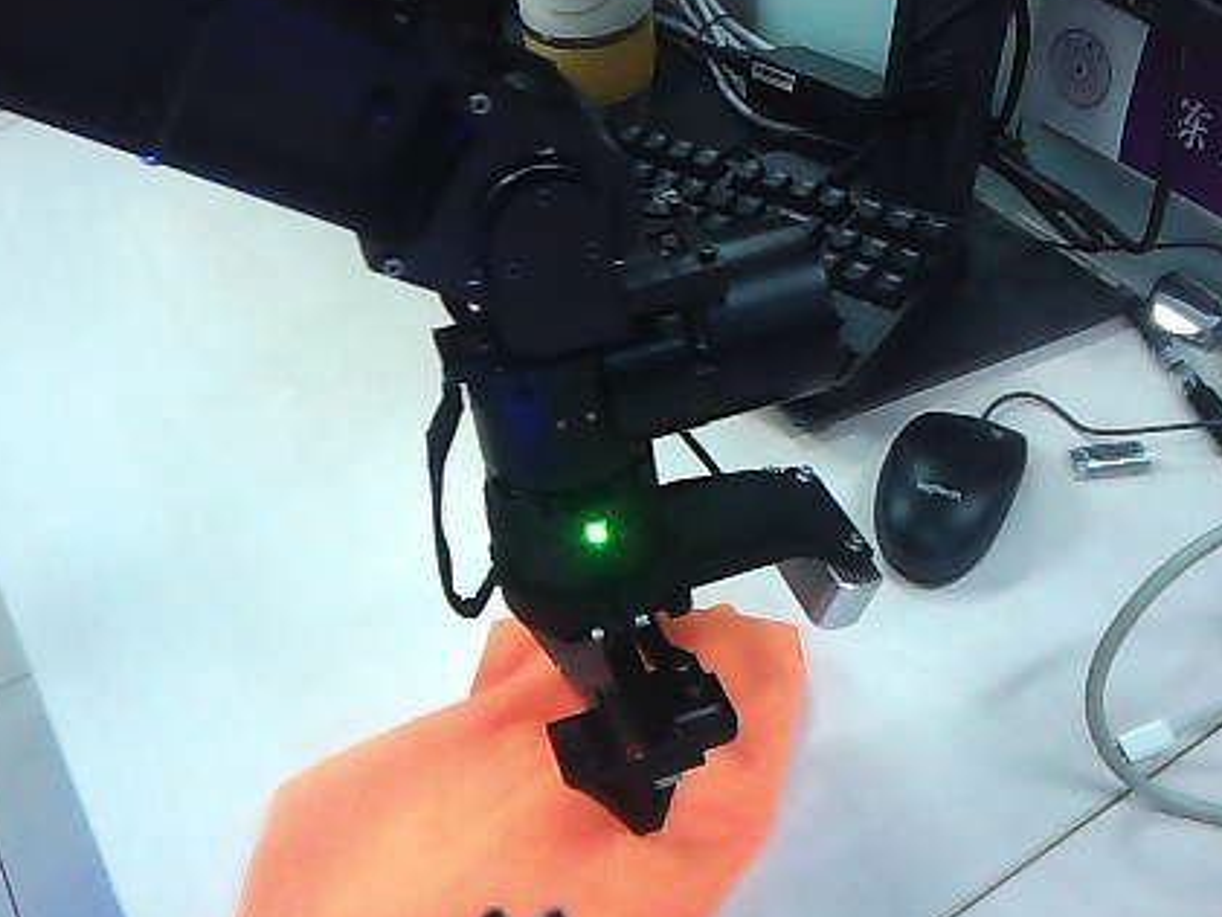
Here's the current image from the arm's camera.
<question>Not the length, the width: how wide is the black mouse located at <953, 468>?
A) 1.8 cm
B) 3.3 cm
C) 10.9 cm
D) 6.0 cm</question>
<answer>D</answer>
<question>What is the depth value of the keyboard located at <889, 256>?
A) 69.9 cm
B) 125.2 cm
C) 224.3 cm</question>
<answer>A</answer>
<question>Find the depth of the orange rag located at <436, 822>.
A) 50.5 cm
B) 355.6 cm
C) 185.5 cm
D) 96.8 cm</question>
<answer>A</answer>
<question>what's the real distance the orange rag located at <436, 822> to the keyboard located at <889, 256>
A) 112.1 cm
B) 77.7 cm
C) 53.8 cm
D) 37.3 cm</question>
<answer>D</answer>
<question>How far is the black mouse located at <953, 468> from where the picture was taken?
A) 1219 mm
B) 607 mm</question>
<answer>B</answer>
